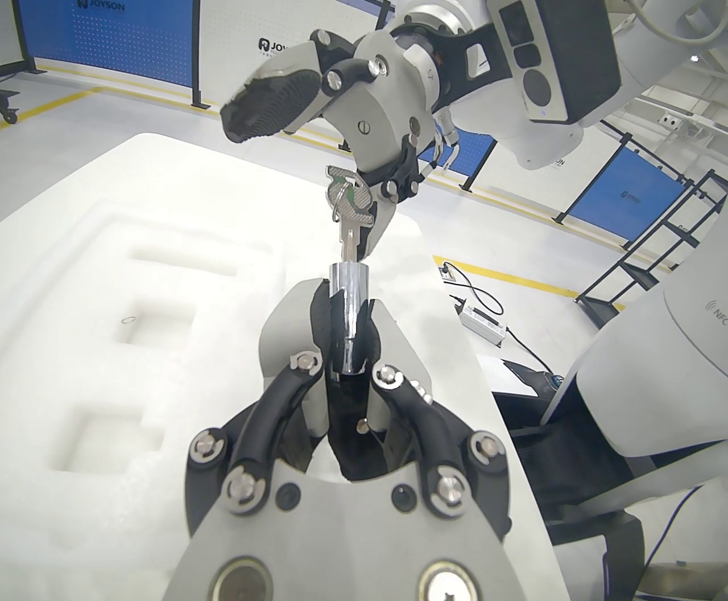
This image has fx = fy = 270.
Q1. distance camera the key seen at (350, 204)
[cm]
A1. 13.0 centimeters, roughly.

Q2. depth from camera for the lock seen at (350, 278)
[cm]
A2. Estimated at 12.3 centimeters.

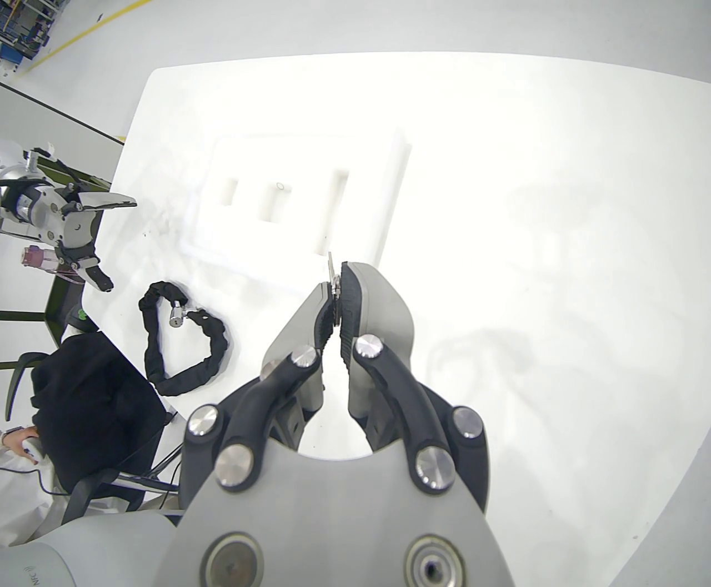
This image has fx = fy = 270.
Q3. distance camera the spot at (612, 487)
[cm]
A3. 19.7 centimeters, roughly.

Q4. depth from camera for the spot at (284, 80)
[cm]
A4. Estimated at 39.1 centimeters.

